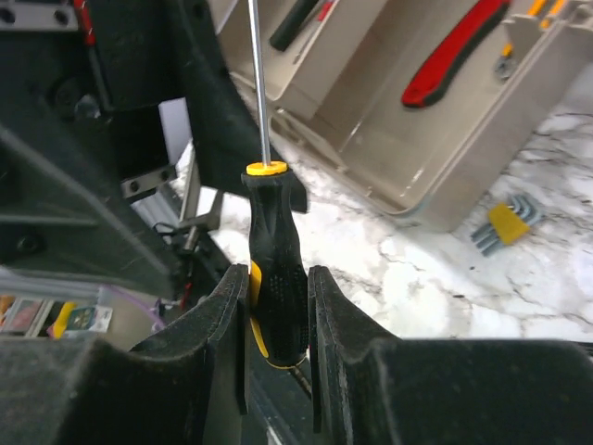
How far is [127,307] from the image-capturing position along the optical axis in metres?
0.715

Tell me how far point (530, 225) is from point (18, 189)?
34.2 centimetres

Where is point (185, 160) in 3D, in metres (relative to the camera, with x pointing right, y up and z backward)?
(-0.228, 0.128, -0.732)

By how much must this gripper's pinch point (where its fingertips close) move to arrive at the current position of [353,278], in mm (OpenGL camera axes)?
(67, -40, -256)

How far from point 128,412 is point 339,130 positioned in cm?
44.3

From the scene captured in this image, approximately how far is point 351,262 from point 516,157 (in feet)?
0.633

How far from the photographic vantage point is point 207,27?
186 mm

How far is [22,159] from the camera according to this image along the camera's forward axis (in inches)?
5.12

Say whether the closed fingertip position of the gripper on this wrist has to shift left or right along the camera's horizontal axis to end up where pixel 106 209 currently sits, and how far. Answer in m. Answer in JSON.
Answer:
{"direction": "left", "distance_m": 0.058}

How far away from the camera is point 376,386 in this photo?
0.103 feet

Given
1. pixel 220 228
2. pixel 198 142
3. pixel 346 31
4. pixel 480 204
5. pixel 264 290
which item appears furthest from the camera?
pixel 220 228

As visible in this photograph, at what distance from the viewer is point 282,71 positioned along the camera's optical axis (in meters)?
0.376

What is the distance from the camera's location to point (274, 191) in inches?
4.83

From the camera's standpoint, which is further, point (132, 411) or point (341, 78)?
point (341, 78)

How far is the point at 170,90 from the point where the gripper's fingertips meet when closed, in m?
0.117

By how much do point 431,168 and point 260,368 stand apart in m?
0.354

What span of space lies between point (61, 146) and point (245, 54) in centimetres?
32.9

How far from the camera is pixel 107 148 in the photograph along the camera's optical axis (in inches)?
6.73

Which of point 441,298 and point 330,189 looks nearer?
point 441,298

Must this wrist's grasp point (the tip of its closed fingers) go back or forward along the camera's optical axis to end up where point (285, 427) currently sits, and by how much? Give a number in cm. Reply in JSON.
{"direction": "back", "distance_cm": 7.9}

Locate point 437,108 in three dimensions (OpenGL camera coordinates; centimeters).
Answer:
(14.8, 12.3, -38.7)

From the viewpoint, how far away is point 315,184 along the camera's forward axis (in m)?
0.482

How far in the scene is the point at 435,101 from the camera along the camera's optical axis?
387 millimetres

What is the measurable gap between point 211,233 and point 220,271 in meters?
0.078

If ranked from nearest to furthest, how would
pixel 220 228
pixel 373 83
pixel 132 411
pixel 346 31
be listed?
pixel 132 411 < pixel 346 31 < pixel 373 83 < pixel 220 228

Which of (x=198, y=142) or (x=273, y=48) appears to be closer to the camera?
(x=198, y=142)

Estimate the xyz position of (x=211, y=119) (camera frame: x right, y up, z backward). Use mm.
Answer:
(-45, 55, -189)
